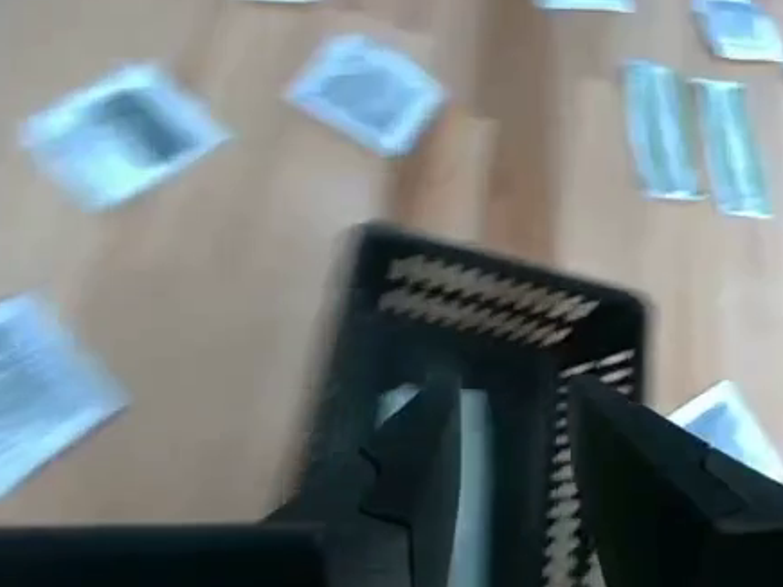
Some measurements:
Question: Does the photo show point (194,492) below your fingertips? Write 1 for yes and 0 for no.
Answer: 1.

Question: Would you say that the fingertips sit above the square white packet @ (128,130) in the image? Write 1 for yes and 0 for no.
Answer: 0.

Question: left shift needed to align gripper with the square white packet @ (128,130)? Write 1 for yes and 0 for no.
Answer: 1

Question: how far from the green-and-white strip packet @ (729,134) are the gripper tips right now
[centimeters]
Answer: That's about 28.3 centimeters.

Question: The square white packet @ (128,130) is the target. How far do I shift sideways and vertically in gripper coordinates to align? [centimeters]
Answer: Move 15.0 centimeters to the left and 3.5 centimeters up.

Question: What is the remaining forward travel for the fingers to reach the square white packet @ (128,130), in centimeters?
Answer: Something like 15.1 centimeters.

